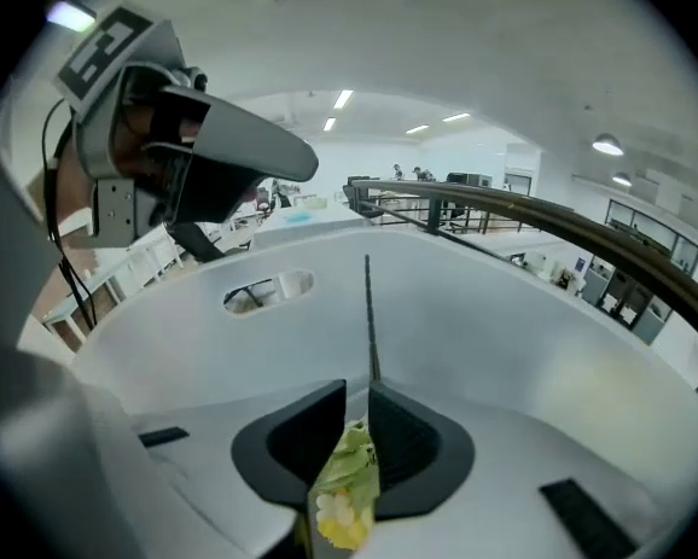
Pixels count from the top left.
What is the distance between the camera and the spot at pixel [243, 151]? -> Roughly 8.4 cm.
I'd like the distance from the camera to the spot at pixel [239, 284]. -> It's roughly 13.9 cm from the lens.
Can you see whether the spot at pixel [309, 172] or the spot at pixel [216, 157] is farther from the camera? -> The spot at pixel [309, 172] is deeper.
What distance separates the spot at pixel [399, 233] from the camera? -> Around 16.1 cm.
